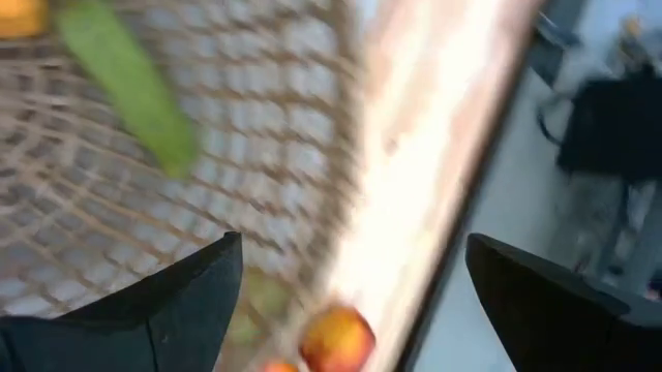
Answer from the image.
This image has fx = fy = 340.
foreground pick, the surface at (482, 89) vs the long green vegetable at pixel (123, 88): The long green vegetable at pixel (123, 88).
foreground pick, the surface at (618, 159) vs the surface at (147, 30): The surface at (147, 30).
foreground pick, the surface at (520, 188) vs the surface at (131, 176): The surface at (131, 176).
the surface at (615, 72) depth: 2.44 m.
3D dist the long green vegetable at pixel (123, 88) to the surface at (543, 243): 2.70 m.
